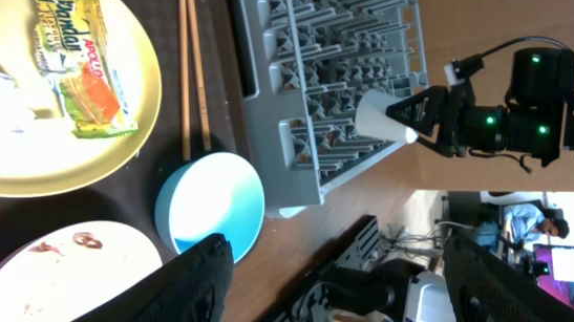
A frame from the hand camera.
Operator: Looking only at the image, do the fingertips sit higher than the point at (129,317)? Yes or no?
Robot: yes
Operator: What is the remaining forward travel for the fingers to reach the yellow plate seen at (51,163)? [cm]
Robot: 16.0 centimeters
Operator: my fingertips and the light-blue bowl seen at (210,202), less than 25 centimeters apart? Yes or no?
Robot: no
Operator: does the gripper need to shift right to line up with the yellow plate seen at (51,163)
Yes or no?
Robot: no
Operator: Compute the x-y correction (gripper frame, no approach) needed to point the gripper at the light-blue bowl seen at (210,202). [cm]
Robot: 14.4 centimeters to the left, 17.0 centimeters down
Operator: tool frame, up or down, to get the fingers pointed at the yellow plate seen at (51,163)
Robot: down
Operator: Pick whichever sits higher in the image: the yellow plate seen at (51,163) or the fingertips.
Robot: the yellow plate seen at (51,163)
